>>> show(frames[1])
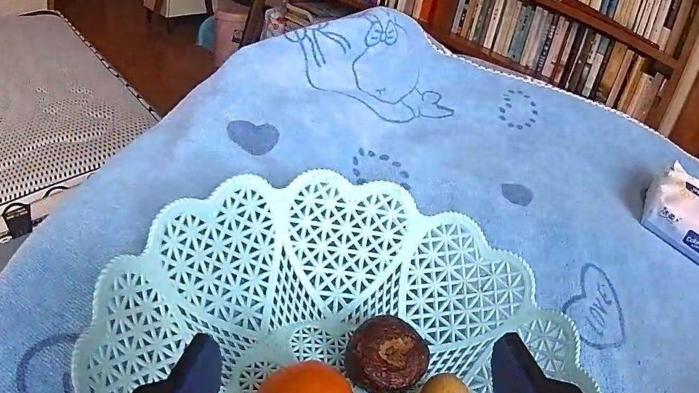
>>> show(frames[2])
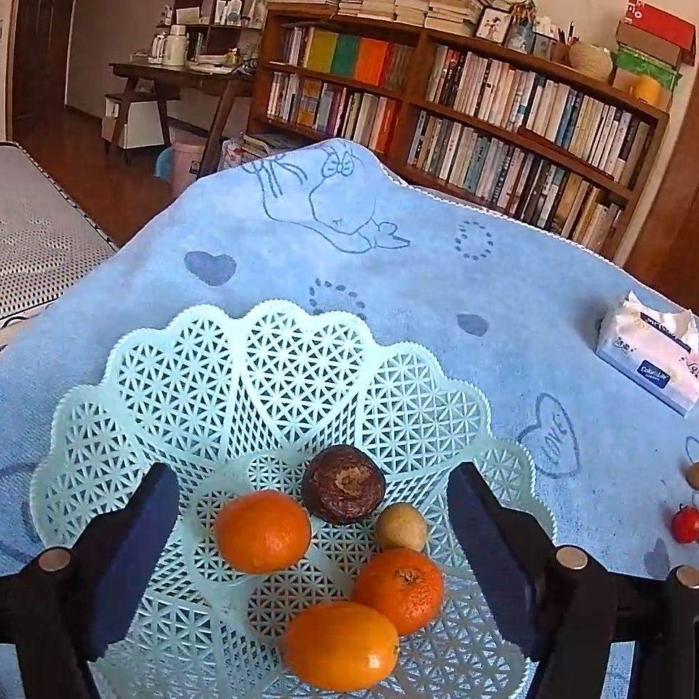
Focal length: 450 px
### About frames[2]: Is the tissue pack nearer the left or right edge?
right

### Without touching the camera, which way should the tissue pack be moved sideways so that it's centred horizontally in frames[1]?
left

